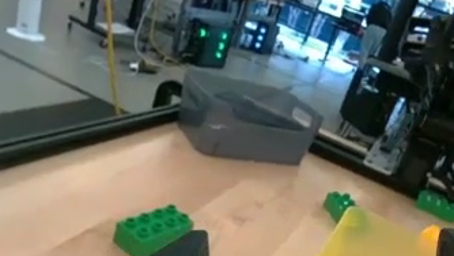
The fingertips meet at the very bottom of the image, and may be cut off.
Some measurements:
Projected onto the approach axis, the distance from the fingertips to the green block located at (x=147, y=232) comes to 0.23 m.
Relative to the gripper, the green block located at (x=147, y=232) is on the left.
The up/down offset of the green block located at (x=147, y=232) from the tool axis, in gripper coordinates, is 0.11 m down.
